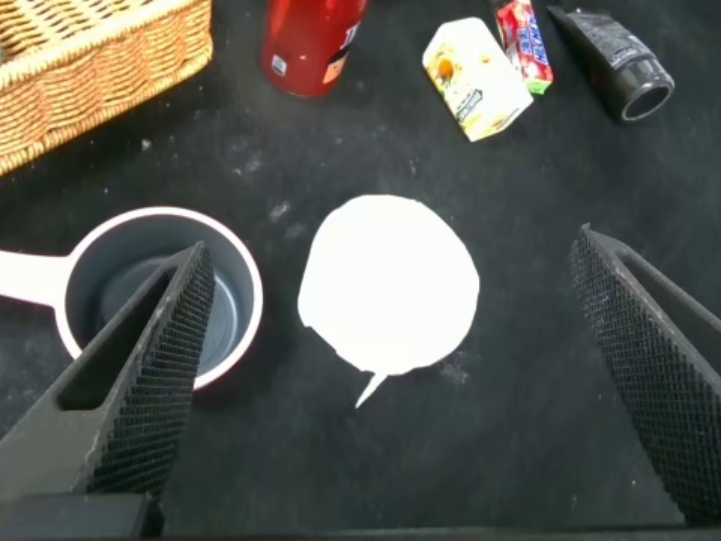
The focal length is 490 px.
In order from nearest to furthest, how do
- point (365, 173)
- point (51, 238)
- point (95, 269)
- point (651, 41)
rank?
1. point (95, 269)
2. point (51, 238)
3. point (365, 173)
4. point (651, 41)

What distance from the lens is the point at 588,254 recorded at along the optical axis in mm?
112

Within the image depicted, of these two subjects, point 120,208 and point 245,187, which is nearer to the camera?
point 120,208

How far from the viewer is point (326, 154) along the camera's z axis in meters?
0.331

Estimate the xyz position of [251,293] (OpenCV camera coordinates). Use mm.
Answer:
(-53, 11, 237)

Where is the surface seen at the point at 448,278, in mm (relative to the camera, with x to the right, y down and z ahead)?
(52, 5, 290)

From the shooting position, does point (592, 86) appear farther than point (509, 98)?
Yes

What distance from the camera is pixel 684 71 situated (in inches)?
19.72

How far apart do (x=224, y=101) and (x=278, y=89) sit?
1.55 inches

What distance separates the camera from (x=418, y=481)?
0.901ft

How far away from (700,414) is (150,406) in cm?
9.1

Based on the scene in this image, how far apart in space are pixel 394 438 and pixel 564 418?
0.122m

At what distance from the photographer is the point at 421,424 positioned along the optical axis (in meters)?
0.287

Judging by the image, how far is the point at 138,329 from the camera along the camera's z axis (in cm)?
8.9

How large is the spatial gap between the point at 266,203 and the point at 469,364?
0.539 feet

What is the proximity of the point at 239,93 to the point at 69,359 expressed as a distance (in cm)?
19.5

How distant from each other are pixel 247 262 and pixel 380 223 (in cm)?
9.0

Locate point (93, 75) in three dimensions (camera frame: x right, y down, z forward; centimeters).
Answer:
(-13.9, -10.1, 24.8)

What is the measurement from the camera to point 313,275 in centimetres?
28.6

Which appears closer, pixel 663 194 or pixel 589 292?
pixel 589 292

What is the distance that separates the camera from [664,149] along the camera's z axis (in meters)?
0.449

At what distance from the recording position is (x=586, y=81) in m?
0.446

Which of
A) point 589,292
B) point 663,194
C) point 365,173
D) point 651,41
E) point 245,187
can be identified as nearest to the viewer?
point 589,292
